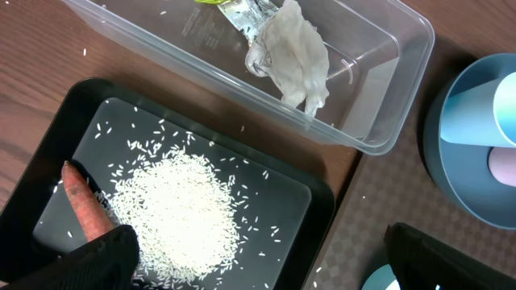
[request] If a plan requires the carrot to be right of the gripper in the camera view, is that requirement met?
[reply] no
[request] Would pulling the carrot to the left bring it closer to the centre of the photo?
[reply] no
